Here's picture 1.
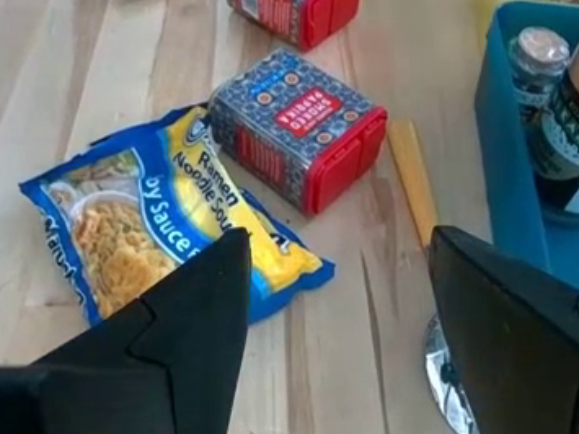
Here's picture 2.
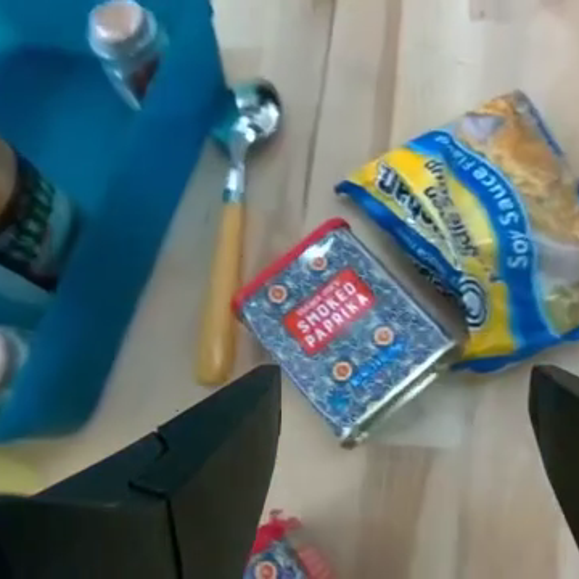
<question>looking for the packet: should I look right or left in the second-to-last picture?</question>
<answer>left</answer>
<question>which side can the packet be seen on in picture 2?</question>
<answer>right</answer>
